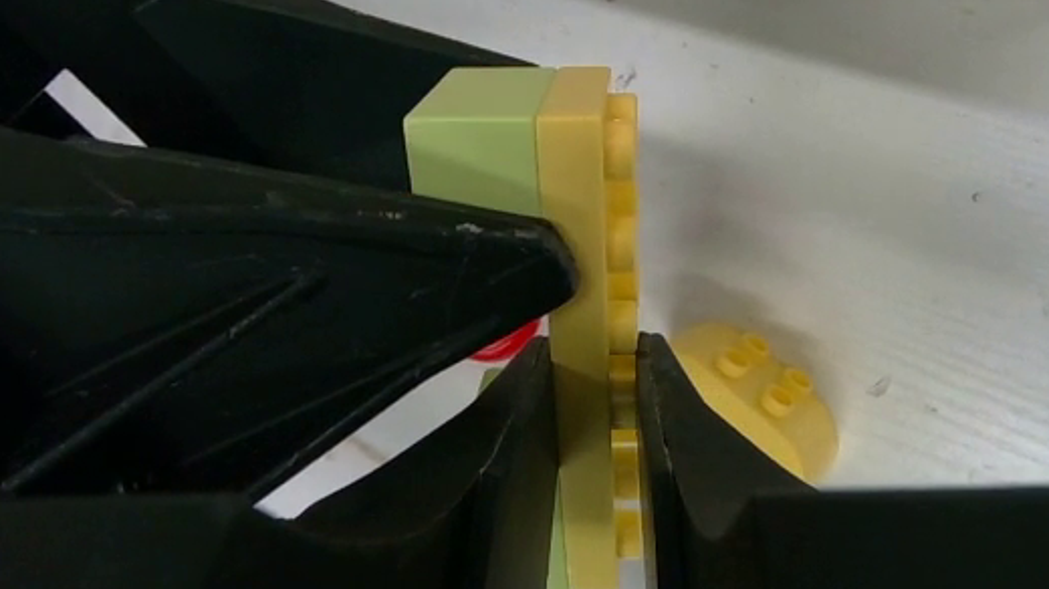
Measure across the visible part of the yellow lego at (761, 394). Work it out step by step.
Real size ~ 5.6 cm
Edges: (686, 331), (835, 455)
Size in the image = sqrt((835 - 686)**2 + (455 - 331)**2) = 194 px
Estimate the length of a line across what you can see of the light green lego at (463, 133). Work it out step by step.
Real size ~ 1.9 cm
Edges: (403, 128), (536, 141)
Size in the image = sqrt((536 - 403)**2 + (141 - 128)**2) = 134 px
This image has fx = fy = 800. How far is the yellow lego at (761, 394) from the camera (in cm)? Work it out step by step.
Depth = focal length * real size / size in the image = 800 * 5.6 / 194 = 23.1 cm
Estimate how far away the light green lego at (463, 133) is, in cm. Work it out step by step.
Depth = focal length * real size / size in the image = 800 * 1.9 / 134 = 11.3 cm
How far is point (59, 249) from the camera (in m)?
0.097
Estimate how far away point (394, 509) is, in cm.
7.2
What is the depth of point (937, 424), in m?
0.220
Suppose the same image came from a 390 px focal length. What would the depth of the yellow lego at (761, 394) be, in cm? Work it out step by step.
Depth = focal length * real size / size in the image = 390 * 5.6 / 194 = 11.3 cm
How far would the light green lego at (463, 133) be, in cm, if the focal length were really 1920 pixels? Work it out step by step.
Depth = focal length * real size / size in the image = 1920 * 1.9 / 134 = 27.2 cm
